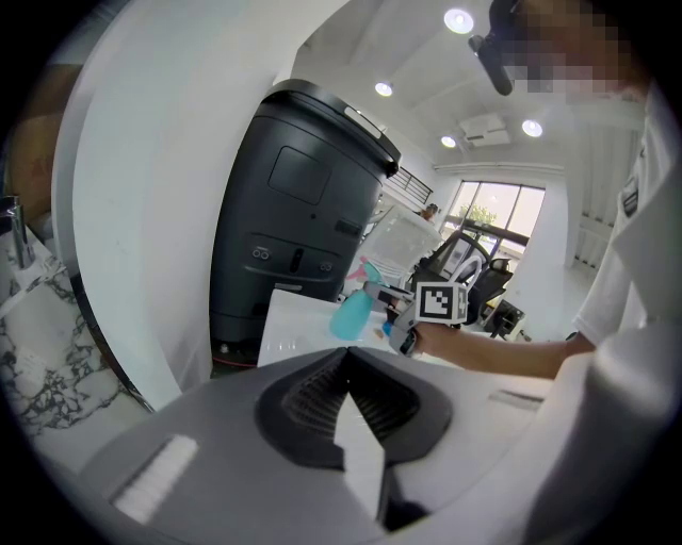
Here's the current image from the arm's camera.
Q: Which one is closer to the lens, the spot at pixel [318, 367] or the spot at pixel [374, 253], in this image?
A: the spot at pixel [318, 367]
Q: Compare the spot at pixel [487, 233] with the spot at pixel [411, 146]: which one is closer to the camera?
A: the spot at pixel [487, 233]
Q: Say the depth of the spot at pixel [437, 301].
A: 22.7 centimetres
